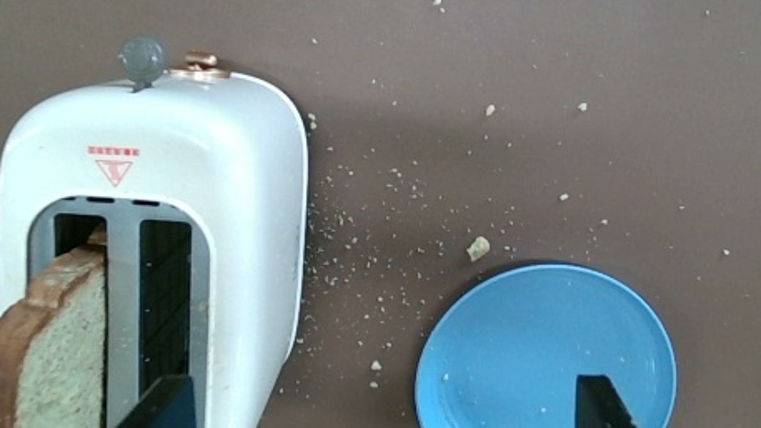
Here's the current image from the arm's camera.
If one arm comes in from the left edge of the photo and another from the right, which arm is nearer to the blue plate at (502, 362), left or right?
right

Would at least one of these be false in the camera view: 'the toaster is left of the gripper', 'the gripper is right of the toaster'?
no

